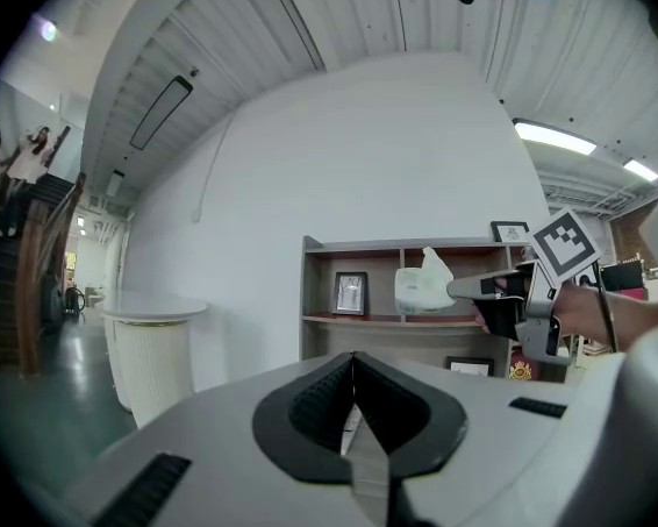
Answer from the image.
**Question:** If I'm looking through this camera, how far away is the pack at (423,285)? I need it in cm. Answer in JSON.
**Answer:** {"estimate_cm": 26}

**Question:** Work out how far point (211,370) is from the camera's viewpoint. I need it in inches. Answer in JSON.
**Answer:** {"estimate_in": 34}

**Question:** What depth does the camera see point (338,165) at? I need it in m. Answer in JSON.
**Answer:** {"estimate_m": 0.73}

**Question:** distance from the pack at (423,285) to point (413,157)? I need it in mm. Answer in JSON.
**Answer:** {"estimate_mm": 622}

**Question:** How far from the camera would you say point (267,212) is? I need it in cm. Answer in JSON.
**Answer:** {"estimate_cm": 85}

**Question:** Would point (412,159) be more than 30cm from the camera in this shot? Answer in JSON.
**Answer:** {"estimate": true}

